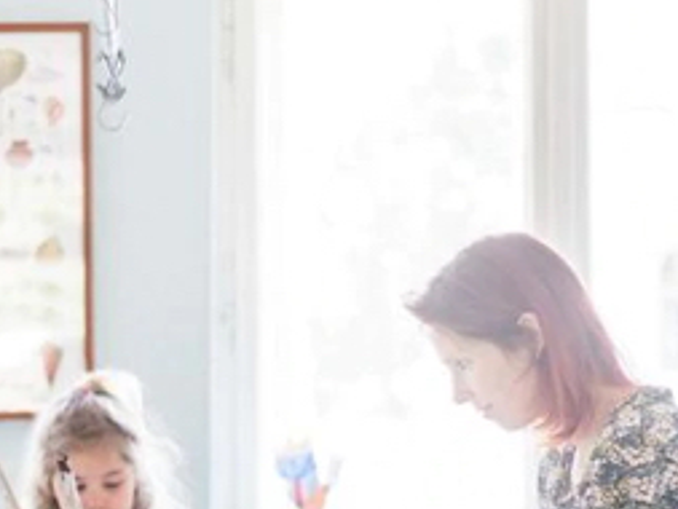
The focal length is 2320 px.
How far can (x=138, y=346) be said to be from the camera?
4469mm

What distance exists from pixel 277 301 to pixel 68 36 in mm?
708

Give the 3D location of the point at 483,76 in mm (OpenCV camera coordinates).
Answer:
(293, -364, 4796)

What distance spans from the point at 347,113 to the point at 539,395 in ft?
6.17

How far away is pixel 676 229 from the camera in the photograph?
15.8 feet

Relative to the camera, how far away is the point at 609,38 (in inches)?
190

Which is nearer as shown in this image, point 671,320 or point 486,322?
point 486,322

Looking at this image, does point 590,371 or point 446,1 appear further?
point 446,1

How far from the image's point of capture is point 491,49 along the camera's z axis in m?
4.80

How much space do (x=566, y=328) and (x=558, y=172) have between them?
187 cm

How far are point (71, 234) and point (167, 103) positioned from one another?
1.03 feet

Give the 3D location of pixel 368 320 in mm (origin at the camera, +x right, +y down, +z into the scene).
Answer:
(58, 134, 4741)

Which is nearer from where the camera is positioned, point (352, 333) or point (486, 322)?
point (486, 322)

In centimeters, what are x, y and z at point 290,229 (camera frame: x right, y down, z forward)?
(-10, -5, 474)

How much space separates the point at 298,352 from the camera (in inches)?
187

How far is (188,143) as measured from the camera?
4.48 meters

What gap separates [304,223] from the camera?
474cm

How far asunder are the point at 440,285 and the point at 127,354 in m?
1.59

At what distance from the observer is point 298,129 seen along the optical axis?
15.6 ft

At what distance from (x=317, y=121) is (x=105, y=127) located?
50cm

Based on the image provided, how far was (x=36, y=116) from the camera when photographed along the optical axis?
444 centimetres
